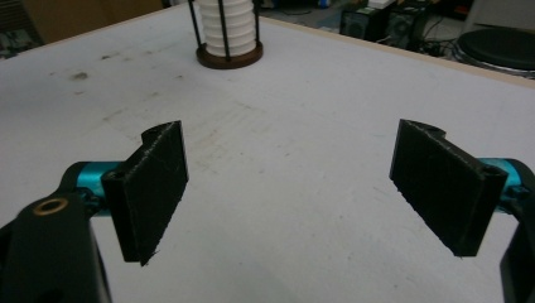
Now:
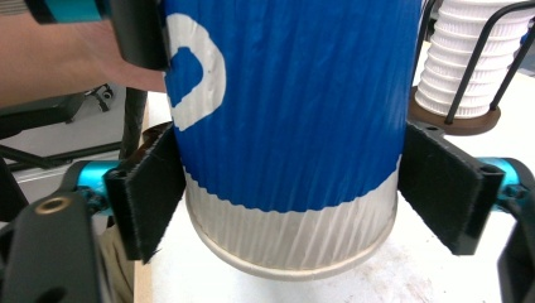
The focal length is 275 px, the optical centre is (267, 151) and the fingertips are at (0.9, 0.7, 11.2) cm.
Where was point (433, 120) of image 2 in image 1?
[220, 61]
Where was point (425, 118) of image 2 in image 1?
[215, 61]
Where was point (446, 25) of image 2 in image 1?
out of view
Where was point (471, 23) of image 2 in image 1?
out of view
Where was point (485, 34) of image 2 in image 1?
out of view
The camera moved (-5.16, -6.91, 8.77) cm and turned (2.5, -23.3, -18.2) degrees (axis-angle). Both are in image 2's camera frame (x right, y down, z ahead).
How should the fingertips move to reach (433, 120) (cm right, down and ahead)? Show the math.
Same point in image 1: (220, 61)
Lens distortion: small
With the camera's turn undone = (220, 61) rotated by (-2.5, 23.3, 18.2) degrees = (361, 79)
Shift in x = 361 - 433 = -72 px
Pixels from centre = 361 - 267 = 94 px
Depth = (focal length * move right - pixels from centre * move ahead) / shift = (275 * (-5.16) - 94 * 8.77) / (-72) = (-1419 - 824.38) / (-72) = -2243.38 / (-72) = 31.2 cm
Right of the camera = (x - centre x) * depth / focal length = (433 - 267) * 31.2 / 275 = 18.8 cm
Down from the camera = (y - centre y) * depth / focal length = (120 - 151) * 31.2 / 275 = -3.5 cm
Offset = (right, down, depth) - fingertips = (18.8, -3.5, 31.2) - (0.9, 0.7, 11.2) = (17.9, -4.2, 20.0) cm
Would closing now pinch that exact spot? no
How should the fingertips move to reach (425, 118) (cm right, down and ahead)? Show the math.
Same point in image 1: (215, 61)
Lens distortion: small
With the camera's turn undone = (215, 61) rotated by (-2.5, 23.3, 18.2) degrees = (356, 78)
Shift in x = 356 - 425 = -69 px
Pixels from centre = 356 - 267 = 89 px
Depth = (focal length * move right - pixels from centre * move ahead) / shift = (275 * (-5.16) - 89 * 8.77) / (-69) = (-1419 - 780.53) / (-69) = -2199.53 / (-69) = 31.9 cm
Right of the camera: about 18.5 cm
Down from the camera: about -3.9 cm
Offset = (right, down, depth) - fingertips = (18.5, -3.9, 31.9) - (0.9, 0.7, 11.2) = (17.6, -4.6, 20.7) cm
Would closing now pinch that exact spot? no
